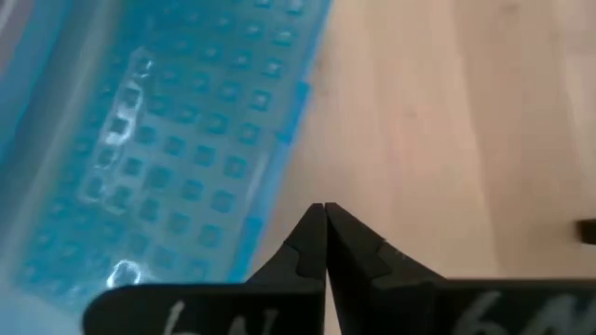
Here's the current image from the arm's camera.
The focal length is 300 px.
Q: What's the range from the camera to the spot at (72, 85)?
[A] 4.9 centimetres
[B] 8.8 centimetres
[C] 15.9 centimetres
[D] 28.7 centimetres
A: C
Q: what depth is the spot at (502, 60) at
[A] 15.4 centimetres
[B] 10.3 centimetres
[C] 6.9 centimetres
[D] 23.1 centimetres
A: A
Q: distance camera the spot at (500, 100)
[A] 8.8 centimetres
[B] 15.3 centimetres
[C] 3.0 centimetres
[D] 5.1 centimetres
A: B
Q: If you measured straight from the spot at (109, 140) to the spot at (502, 60) with a ruler, what would you get?
[A] 20.5 centimetres
[B] 97.3 centimetres
[C] 44.7 centimetres
A: A
Q: At what distance from the camera does the spot at (311, 161) appear?
[A] 63.4 centimetres
[B] 15.7 centimetres
[C] 31.6 centimetres
[D] 7.8 centimetres
A: B
